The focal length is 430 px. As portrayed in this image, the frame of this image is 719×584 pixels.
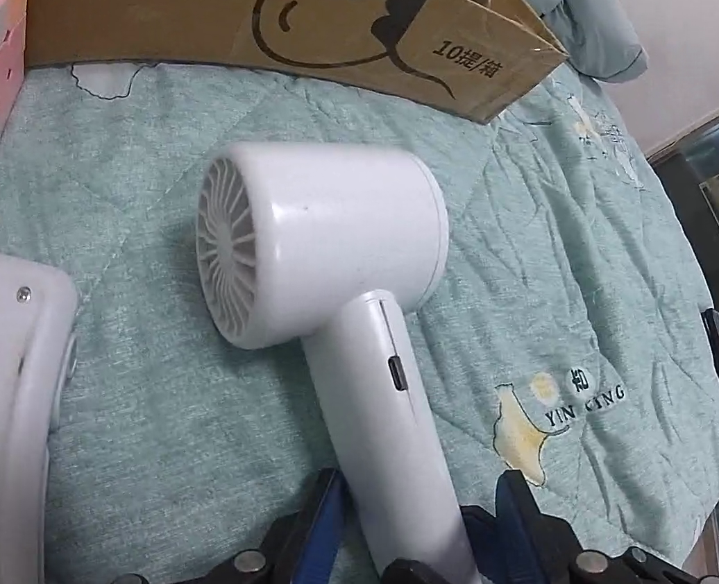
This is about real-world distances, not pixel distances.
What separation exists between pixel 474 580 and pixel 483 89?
239 millimetres

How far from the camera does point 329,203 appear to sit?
0.095 m

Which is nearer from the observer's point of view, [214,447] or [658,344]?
[214,447]

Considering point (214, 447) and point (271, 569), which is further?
point (214, 447)

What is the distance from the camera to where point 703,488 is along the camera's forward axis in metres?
0.228

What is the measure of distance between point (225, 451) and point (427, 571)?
0.198 ft

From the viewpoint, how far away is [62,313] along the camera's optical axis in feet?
0.258

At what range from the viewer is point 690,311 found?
34.2cm

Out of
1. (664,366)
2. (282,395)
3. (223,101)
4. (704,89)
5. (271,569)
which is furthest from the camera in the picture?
(704,89)

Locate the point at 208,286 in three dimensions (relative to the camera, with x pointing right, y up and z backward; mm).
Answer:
(-41, 3, -112)

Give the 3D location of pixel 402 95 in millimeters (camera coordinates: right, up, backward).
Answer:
(20, 109, -218)

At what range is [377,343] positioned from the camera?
101mm

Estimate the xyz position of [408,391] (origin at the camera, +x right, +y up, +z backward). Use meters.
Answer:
(0.012, -0.024, -0.101)

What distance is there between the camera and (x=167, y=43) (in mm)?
143

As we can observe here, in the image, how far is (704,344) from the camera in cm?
33.7

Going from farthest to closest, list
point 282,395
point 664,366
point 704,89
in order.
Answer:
point 704,89, point 664,366, point 282,395

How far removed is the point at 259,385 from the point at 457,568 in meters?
0.074

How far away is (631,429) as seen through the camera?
19.4cm

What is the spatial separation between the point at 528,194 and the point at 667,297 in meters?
0.188

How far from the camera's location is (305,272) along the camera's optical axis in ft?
0.303

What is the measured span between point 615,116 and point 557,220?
15.79 inches

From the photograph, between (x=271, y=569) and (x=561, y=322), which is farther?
(x=561, y=322)

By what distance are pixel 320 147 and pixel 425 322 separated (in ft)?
0.258
